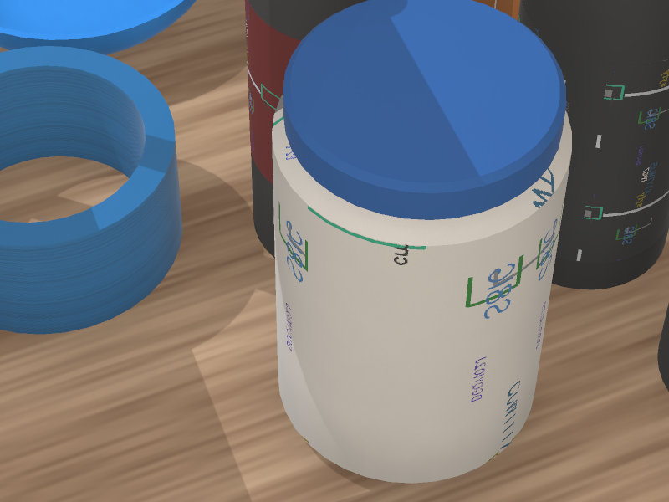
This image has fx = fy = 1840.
Tell me the distance from the camera to point column 474, row 294.
A. 0.53 meters B. 2.12 meters C. 1.06 meters
=> A
Tell me the distance from the camera to point column 554, row 23.
A. 0.58 meters B. 0.28 meters
=> A
Tell me the distance from the camera to point column 403, row 61.
A. 0.96 meters B. 1.73 meters C. 0.53 meters
=> C
Tell me the distance from the camera to the jar @ column 416, row 233.
A. 0.51 meters B. 0.80 meters C. 0.33 meters D. 0.21 meters
=> A
Tell me the distance from the camera to point column 276, row 203.
A. 0.38 meters B. 0.55 meters C. 0.80 meters D. 0.26 meters
=> B
Tell me the distance from the camera to point column 122, row 320.
A. 2.32 meters B. 1.23 meters C. 0.35 meters D. 0.66 meters
=> D
